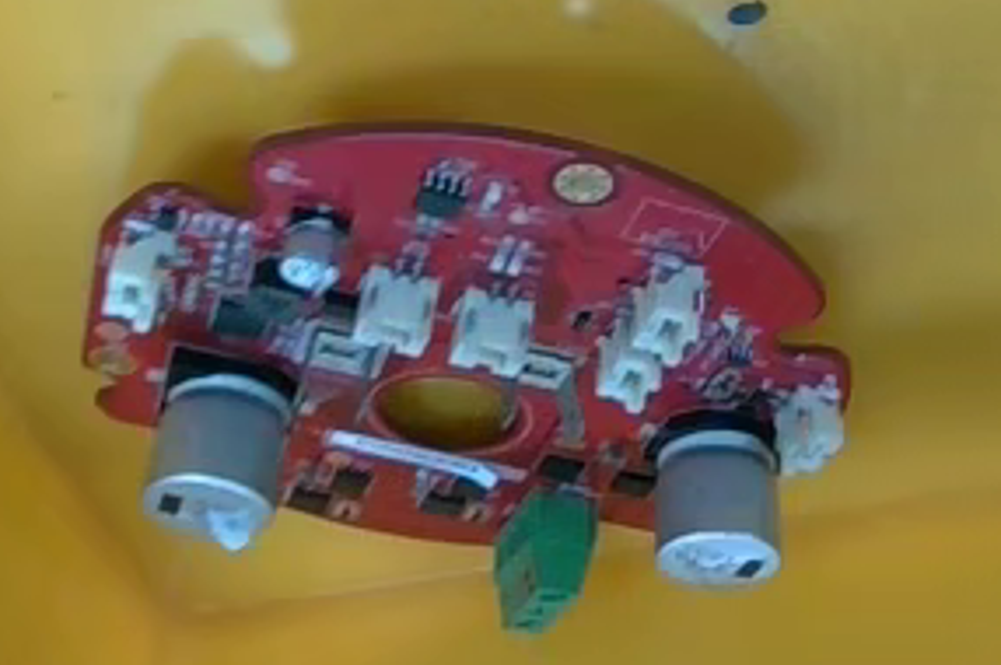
| the silver cylinder located at <712, 509> distance from lens | 16.8 centimetres |
| the silver cylinder located at <712, 509> tip-to-tip length | 2.1 centimetres |
| required jaw opening for the silver cylinder located at <712, 509> | 1.5 centimetres |
